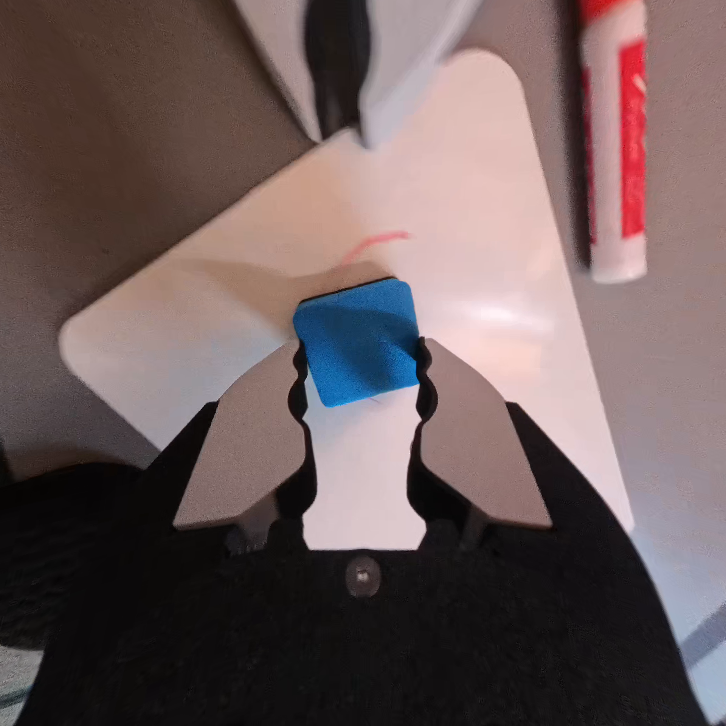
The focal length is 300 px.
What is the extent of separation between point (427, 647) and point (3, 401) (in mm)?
228

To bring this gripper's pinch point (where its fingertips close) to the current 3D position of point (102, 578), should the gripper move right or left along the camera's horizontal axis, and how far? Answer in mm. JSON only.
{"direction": "left", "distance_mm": 45}

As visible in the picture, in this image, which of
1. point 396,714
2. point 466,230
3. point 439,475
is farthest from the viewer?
point 466,230

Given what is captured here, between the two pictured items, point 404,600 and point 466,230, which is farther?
point 466,230

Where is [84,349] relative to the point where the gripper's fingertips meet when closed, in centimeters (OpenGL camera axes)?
(-13.6, -0.2, -0.5)

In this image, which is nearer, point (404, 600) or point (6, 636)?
point (404, 600)

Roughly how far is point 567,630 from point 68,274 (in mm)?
200

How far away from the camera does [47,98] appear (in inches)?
4.37

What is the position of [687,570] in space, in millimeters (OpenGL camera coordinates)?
(273, -174, -256)

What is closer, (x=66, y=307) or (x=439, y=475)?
(x=439, y=475)

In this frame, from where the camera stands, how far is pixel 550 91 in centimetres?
11.7

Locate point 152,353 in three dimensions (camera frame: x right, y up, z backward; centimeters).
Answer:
(-10.5, 0.5, -15.1)

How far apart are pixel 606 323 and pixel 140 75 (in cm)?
22.7

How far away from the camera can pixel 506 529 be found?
0.198 feet

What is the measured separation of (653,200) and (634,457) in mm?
156

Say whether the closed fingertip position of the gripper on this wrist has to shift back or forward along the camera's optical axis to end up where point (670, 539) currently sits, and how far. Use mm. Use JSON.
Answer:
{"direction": "forward", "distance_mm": 92}

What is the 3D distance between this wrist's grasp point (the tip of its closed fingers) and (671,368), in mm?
176

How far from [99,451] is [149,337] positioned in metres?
0.082

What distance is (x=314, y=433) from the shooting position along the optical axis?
17.6cm

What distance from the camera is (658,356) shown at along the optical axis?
6.59 inches

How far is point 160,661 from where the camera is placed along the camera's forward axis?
41mm

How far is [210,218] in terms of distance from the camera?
129 mm

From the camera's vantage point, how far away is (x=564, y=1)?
107 mm

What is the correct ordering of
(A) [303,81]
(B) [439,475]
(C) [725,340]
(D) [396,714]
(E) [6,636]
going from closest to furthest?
1. (D) [396,714]
2. (B) [439,475]
3. (A) [303,81]
4. (C) [725,340]
5. (E) [6,636]

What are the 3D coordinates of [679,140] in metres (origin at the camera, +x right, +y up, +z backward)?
(0.131, 0.092, -0.126)

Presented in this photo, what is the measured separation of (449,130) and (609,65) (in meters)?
0.054

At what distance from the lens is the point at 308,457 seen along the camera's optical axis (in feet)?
0.245
